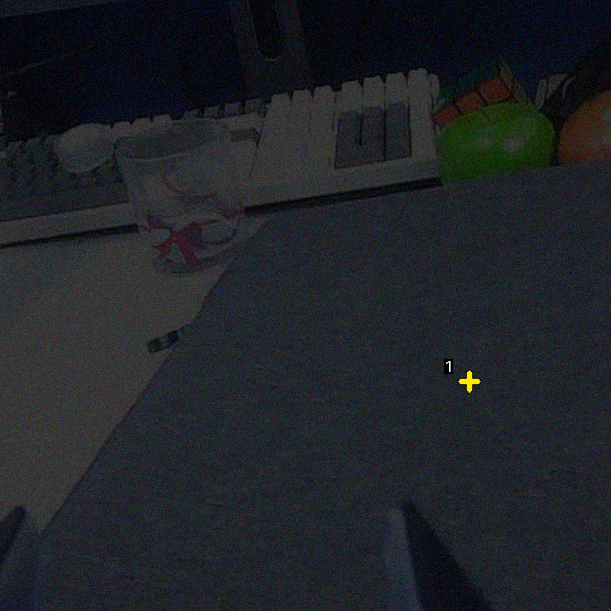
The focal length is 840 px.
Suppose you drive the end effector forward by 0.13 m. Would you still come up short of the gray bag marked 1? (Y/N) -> Y
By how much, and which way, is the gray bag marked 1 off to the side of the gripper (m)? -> right by 0.082
